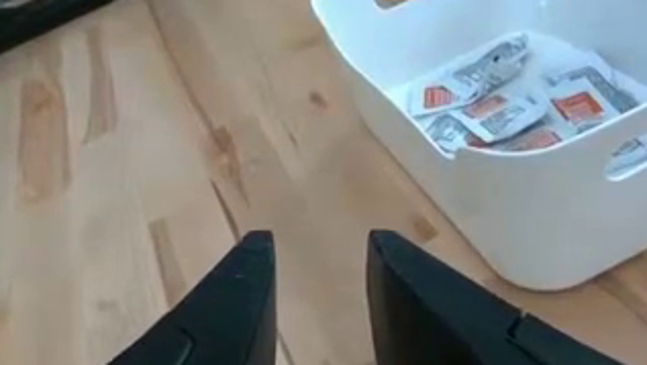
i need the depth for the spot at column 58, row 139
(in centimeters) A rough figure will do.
Roughly 50 cm.
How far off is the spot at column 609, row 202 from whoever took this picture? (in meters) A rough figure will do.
Estimated at 0.24 m.
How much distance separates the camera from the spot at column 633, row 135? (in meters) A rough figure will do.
The depth is 0.22 m.
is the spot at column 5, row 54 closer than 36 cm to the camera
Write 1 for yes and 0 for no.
0
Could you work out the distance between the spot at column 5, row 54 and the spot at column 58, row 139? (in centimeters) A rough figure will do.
approx 26 cm
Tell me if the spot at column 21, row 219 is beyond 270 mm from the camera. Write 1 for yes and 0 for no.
1
